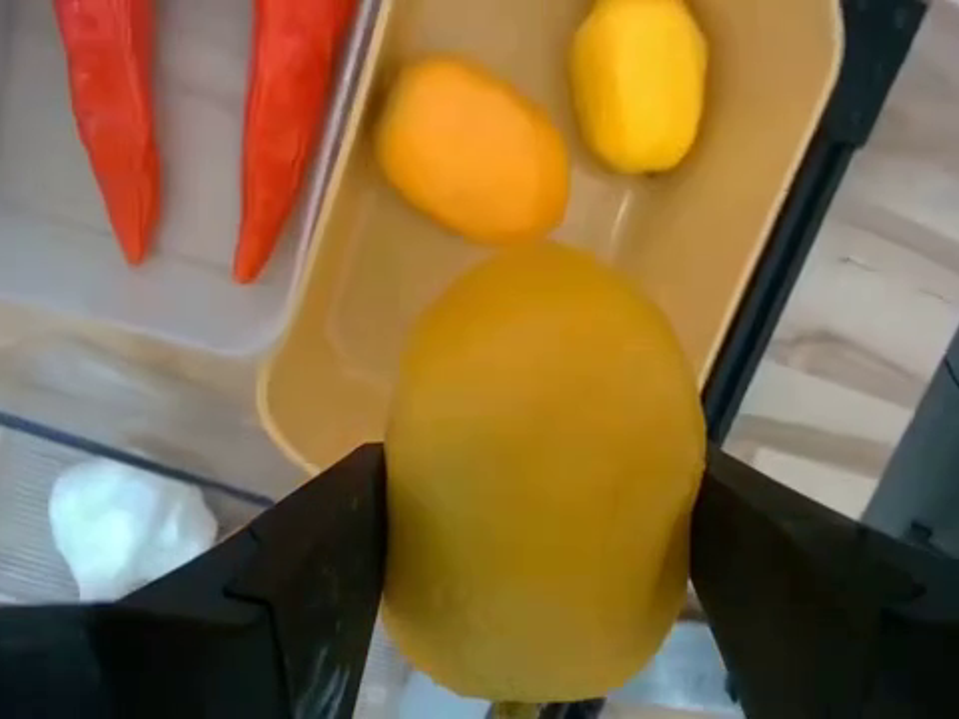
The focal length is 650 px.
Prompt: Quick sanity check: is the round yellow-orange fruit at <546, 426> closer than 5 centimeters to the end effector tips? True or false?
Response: True

